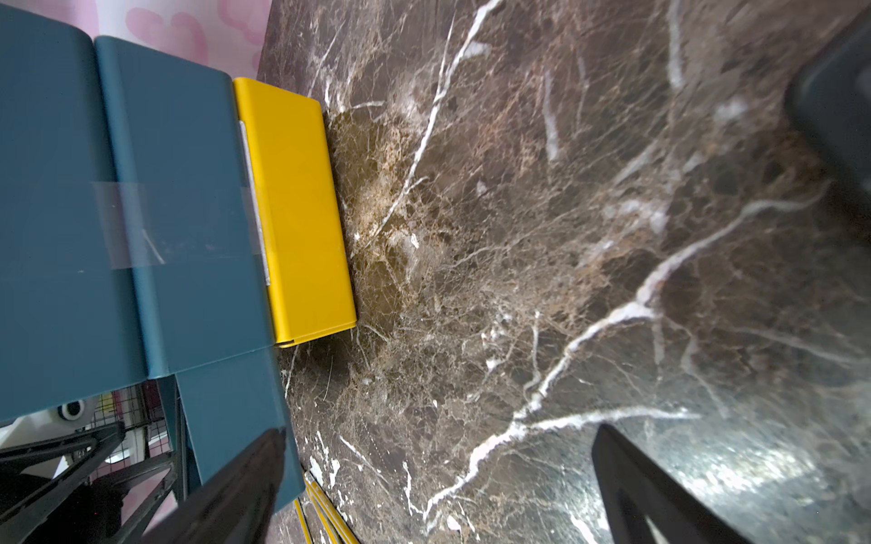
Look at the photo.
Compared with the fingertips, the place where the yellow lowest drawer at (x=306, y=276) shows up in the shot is higher.
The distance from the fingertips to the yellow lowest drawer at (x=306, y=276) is 19cm.
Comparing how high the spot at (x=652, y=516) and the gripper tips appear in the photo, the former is lower.
